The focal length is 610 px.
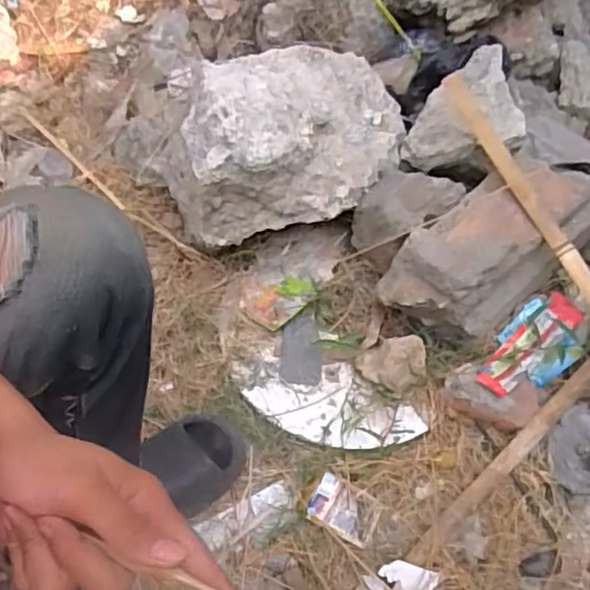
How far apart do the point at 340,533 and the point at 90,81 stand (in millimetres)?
851

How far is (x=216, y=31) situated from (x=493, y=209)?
2.067ft

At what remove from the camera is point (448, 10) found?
1.098m

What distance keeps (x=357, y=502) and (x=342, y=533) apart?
0.154ft

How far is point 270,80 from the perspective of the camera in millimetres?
897

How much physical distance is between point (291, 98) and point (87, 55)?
1.560 feet

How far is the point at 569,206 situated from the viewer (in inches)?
34.88

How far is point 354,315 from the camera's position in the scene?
930mm

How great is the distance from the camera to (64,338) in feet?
1.302

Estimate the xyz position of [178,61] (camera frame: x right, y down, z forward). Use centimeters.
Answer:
(-20.5, -39.0, 116.0)

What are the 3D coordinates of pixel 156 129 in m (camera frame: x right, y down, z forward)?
(-0.220, -0.248, 1.027)

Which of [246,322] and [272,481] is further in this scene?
[246,322]

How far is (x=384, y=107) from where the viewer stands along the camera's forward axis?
101.4 centimetres

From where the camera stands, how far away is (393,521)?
2.590 feet

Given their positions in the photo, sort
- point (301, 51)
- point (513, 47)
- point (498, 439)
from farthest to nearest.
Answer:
point (513, 47)
point (301, 51)
point (498, 439)

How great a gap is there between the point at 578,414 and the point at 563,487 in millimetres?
116

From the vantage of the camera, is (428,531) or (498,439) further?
(498,439)

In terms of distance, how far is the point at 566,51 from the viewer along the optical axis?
1.139 metres

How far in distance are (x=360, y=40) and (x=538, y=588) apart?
90.7 centimetres

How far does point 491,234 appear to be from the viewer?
851 millimetres

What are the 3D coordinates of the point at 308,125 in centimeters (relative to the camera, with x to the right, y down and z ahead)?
(1.6, -21.7, 88.8)

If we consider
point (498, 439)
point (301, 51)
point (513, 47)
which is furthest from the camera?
point (513, 47)

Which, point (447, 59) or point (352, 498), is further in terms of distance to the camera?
point (447, 59)
